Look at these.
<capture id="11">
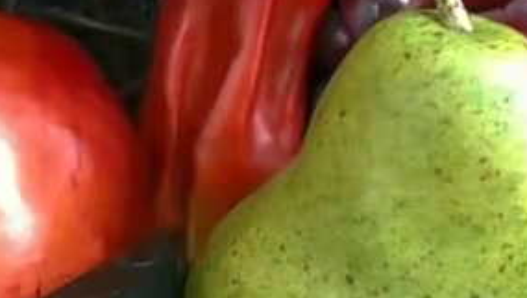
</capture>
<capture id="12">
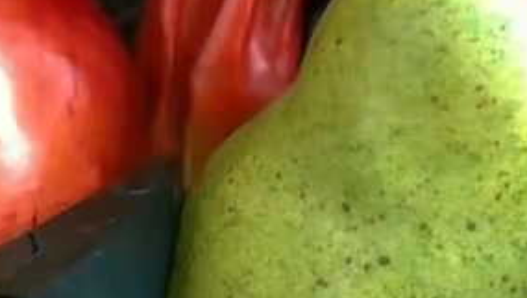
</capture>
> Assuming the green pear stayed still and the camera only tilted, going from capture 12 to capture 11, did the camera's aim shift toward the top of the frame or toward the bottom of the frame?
toward the top of the frame
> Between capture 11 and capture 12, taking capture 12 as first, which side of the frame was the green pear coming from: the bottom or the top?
the top
